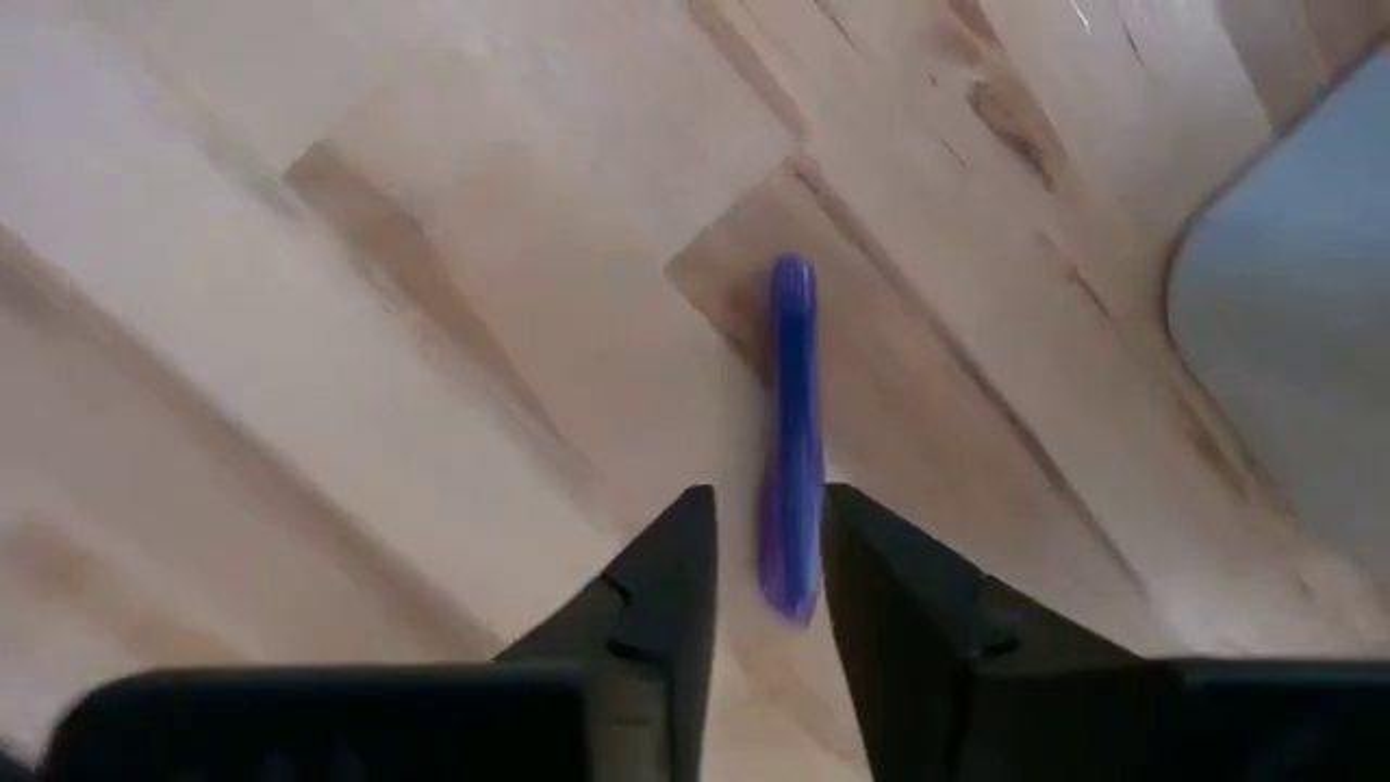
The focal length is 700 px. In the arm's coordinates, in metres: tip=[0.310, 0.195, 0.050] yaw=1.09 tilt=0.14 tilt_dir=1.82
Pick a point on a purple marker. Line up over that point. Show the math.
Purple marker: pixel (787, 431)
Where the gripper would land: (728, 408)
Gap right in the picture ≈ 0.013 m
Gap up in the picture ≈ -0.004 m
Picture right, in the arm's axes = (cos(yaw), sin(yaw)) = (cos(1.09), sin(1.09)) = (0.462, 0.887)
Picture up, in the arm's axes = (-sin(yaw), cos(yaw)) = (-0.887, 0.462)
Move = gap right × picture right + gap up × picture up = 0.013 × (0.462, 0.887) + (-0.004) × (-0.887, 0.462) = (0.010, 0.010) m
Target = tip + move = (0.310, 0.195) + (0.010, 0.010) = (0.320, 0.205) m
Length of the move = √(0.010² + 0.010²) = 0.014 m
Already lined up (within 0.02 m)? 0.014 < 0.02, so yes
